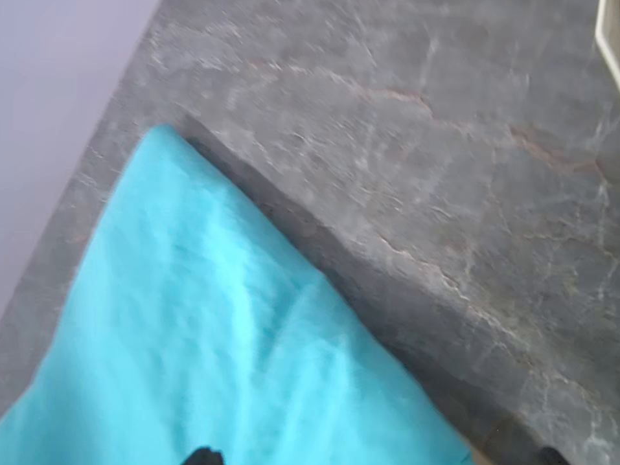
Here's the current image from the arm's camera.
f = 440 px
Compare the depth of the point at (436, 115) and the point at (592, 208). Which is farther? the point at (436, 115)
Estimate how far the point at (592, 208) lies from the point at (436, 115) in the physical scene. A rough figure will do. around 7 centimeters
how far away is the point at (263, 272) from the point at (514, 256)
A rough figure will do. around 10 centimeters
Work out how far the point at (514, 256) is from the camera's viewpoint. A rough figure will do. around 14 centimeters
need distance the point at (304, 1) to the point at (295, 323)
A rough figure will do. around 17 centimeters
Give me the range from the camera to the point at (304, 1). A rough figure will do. around 24 centimeters
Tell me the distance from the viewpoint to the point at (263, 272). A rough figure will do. around 19 centimeters
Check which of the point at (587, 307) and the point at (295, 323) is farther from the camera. the point at (295, 323)
